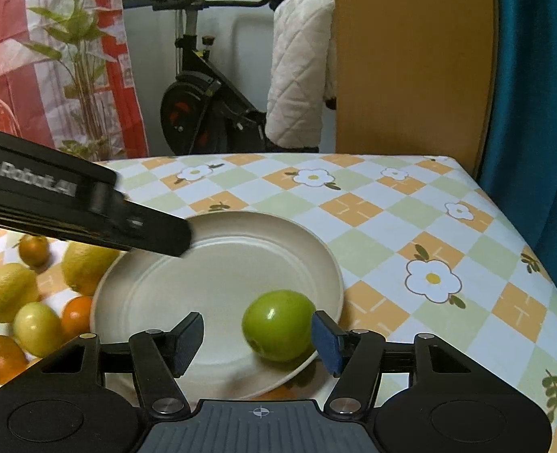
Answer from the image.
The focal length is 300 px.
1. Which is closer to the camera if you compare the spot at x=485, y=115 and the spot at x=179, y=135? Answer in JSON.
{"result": "spot at x=485, y=115"}
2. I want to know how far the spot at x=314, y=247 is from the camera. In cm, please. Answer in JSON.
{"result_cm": 25.5}
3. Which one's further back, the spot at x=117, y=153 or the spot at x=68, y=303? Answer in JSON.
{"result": "spot at x=117, y=153"}
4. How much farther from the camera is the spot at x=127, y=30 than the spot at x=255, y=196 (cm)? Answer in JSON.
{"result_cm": 79.8}
